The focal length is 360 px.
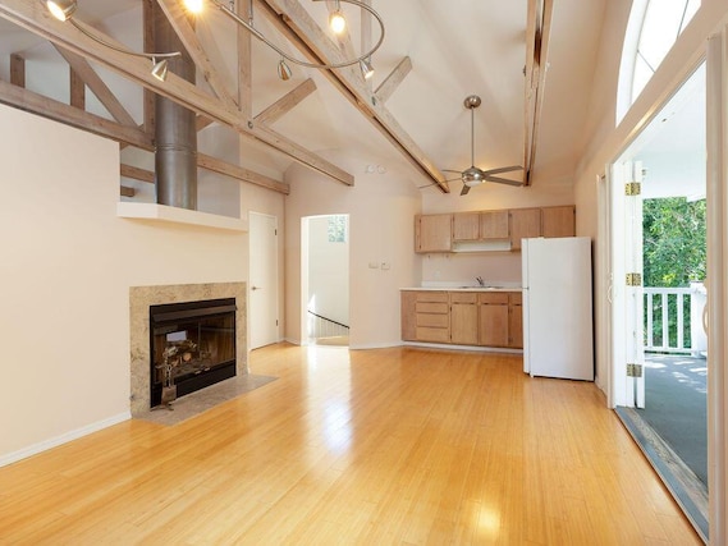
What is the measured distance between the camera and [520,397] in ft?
11.7

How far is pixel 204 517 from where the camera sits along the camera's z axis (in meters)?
1.82

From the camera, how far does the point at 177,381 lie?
3619mm

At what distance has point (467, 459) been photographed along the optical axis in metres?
2.36

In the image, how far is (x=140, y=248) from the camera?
127 inches

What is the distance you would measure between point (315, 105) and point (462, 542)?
17.2 ft

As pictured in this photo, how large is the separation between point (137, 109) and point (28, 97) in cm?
209

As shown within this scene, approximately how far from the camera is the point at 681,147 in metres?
3.52

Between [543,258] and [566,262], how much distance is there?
0.79 feet

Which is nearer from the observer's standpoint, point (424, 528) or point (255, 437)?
point (424, 528)

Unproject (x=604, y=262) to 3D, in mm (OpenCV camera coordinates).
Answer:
(2255, -96, 3328)

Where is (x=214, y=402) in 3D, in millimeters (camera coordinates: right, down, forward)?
(-1428, 1235, 3447)

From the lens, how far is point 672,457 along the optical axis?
232 centimetres

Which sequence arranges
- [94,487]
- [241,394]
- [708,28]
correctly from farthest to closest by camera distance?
[241,394] > [94,487] > [708,28]

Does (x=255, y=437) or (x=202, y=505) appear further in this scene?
(x=255, y=437)

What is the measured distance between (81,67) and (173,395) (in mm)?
3298

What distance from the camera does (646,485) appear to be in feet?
6.67

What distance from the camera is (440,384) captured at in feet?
13.1

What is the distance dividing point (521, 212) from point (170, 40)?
4.98 metres

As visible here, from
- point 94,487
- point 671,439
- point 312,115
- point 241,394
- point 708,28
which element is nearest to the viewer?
point 708,28

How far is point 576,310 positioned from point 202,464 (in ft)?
12.9

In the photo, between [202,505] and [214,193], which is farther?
[214,193]

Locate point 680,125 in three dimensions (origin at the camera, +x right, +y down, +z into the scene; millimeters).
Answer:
(2699, -1256, 3025)
